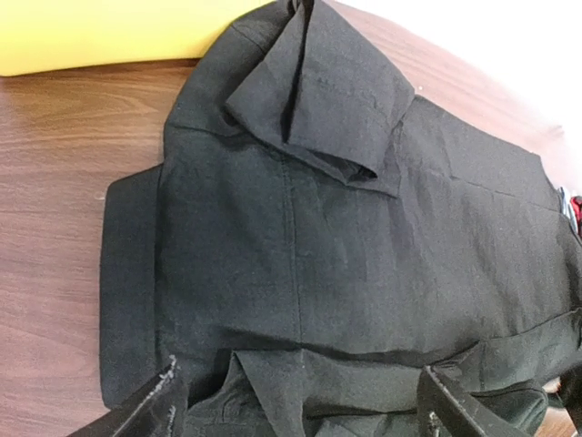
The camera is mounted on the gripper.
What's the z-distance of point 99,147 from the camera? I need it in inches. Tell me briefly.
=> Its depth is about 7.5 inches.
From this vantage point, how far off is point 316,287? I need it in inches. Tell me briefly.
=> 8.6 inches, roughly.
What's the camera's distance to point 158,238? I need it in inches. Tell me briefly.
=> Maybe 7.2 inches.
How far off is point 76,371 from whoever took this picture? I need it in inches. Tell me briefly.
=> Roughly 5.8 inches from the viewpoint.
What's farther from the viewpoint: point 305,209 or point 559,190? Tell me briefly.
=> Point 559,190.
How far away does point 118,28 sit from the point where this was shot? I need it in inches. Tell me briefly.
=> I'd estimate 6.5 inches.
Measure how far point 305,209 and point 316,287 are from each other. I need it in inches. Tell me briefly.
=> Looks like 2.3 inches.
